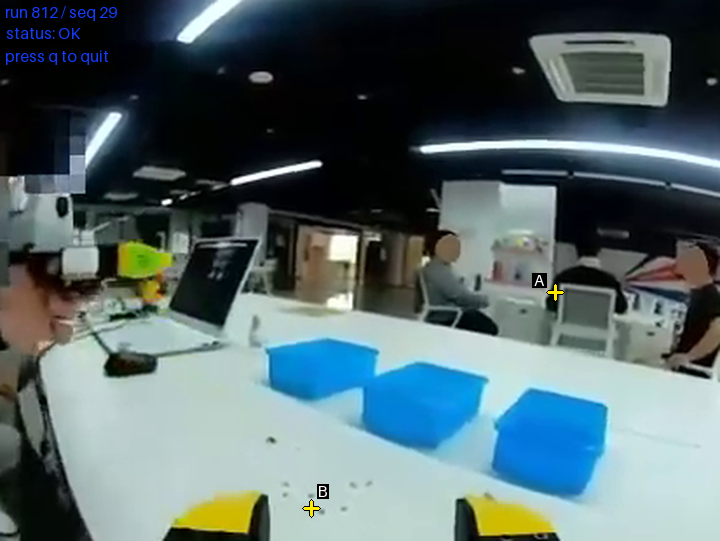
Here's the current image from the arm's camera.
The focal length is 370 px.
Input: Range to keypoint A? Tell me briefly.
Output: Maybe 248.7 cm.
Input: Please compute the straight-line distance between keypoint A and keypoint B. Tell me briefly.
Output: Close to 269.0 cm.
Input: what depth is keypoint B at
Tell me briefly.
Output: 25.5 cm.
